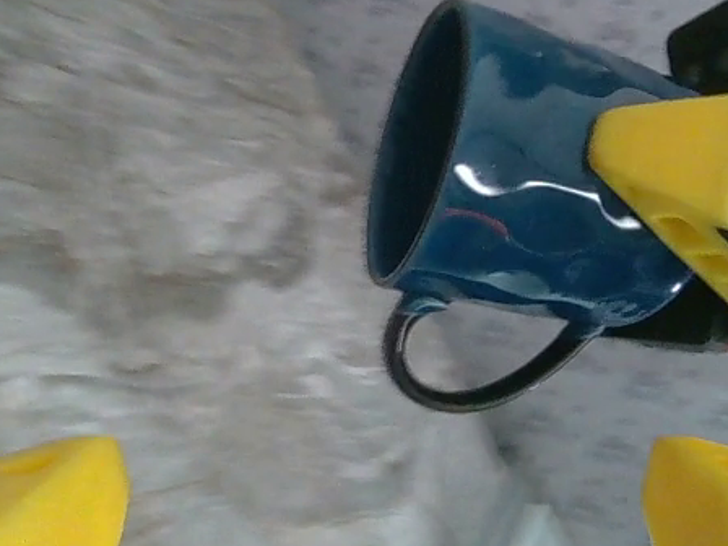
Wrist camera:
Let me know the depth of the table at (91, 200). Tell me briefly. I'd estimate 40.9 centimeters.
For this image, determine the depth of the spot at (306, 441). Tell me briefly. Maybe 48.1 centimeters.
What distance is the spot at (447, 462) from the camera at? Tell me briefly. About 62.7 centimeters from the camera.
